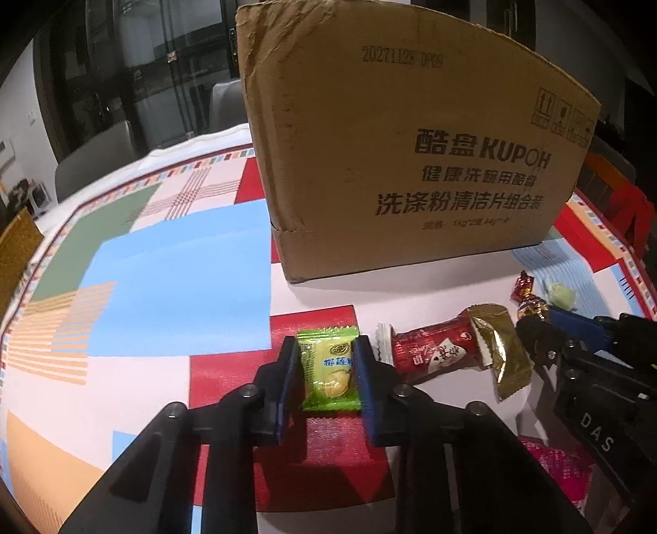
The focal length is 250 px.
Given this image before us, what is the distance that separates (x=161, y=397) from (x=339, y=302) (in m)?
0.119

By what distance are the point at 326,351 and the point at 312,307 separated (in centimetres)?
3.3

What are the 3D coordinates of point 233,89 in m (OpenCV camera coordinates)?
(-0.275, -0.566, 0.562)

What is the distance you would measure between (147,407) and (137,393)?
0.013m

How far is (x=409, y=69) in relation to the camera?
0.065 meters

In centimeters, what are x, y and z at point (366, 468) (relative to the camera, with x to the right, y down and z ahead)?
(1.8, 8.4, 8.7)

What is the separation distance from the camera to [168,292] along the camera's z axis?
157 mm

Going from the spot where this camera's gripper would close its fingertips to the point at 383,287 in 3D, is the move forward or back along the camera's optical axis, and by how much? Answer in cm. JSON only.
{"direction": "forward", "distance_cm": 1.9}

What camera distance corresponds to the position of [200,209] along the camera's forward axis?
8.86 inches

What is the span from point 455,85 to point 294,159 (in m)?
0.075

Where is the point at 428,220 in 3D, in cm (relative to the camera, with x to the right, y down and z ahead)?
(5.7, -3.2, 12.9)

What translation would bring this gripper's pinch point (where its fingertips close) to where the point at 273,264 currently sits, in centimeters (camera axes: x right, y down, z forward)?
(-3.5, -4.4, 3.7)

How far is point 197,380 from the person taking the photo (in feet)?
0.380

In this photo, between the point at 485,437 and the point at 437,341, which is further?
the point at 437,341

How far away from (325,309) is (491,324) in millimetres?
97

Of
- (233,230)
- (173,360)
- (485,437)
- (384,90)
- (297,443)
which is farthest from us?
(233,230)

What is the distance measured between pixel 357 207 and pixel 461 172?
0.057m

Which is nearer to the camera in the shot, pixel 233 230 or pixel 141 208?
pixel 233 230

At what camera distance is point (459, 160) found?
9.9cm

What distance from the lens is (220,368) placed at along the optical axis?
0.397 feet

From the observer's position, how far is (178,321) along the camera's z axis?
0.463 feet

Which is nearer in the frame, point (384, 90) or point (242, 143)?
point (384, 90)

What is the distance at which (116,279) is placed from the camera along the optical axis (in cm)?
17.0

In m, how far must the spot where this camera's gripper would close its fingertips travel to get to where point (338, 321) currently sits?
0.015

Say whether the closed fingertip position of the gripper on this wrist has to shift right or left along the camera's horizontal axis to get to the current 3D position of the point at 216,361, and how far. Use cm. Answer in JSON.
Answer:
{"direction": "left", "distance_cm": 5.9}

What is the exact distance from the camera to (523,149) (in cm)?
9.3

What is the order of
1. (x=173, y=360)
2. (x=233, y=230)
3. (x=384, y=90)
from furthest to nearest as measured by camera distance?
(x=233, y=230) > (x=173, y=360) > (x=384, y=90)
